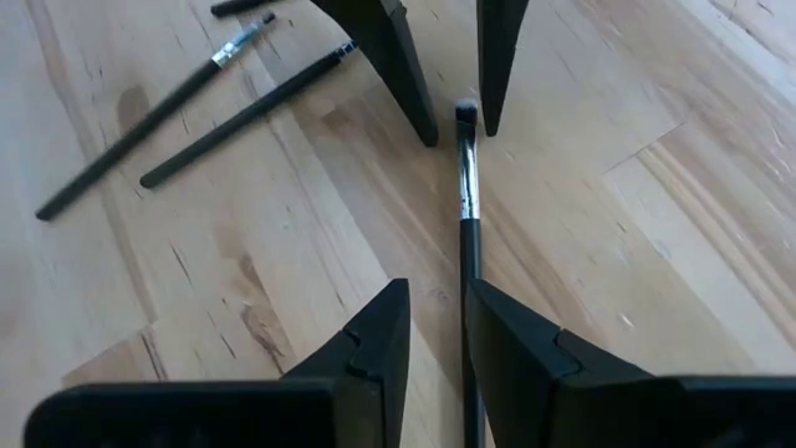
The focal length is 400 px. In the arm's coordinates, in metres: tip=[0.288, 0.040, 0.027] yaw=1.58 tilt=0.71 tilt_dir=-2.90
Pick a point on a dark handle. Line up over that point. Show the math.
Dark handle: at (203, 75)
Going straight down, the gripper lands at: (455, 308)
Offset right in the image ~ -0.117 m
Offset up in the image ~ 0.112 m
Image right, in the arm's axes = (cos(yaw), sin(yaw)) = (cos(1.58), sin(1.58)) = (-0.009, 1.000)
Image up, in the arm's axes = (-sin(yaw), cos(yaw)) = (-1.000, -0.009)
Move = offset right * image right + offset up * image up = -0.117 * (-0.009, 1.000) + 0.112 * (-1.000, -0.009) = (-0.111, -0.118) m
Goal = tip + move = (0.288, 0.040) + (-0.111, -0.118) = (0.177, -0.078) m
Length of the move = sqrt((-0.111)**2 + (-0.118)**2) = 0.162 m
Lined up to begin with (within 0.02 m)? 0.162 >= 0.02, so no
